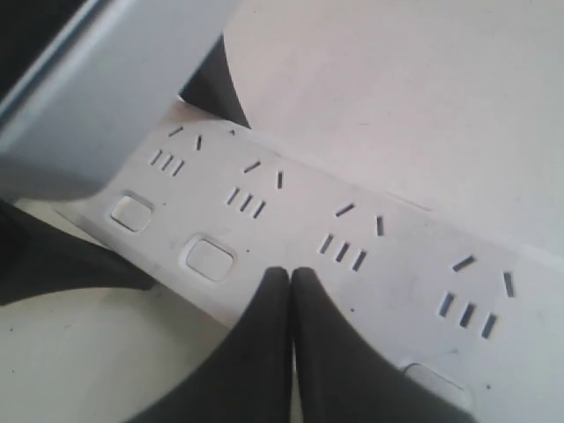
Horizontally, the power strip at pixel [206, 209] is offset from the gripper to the left.
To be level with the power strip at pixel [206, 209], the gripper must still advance 4 centimetres.
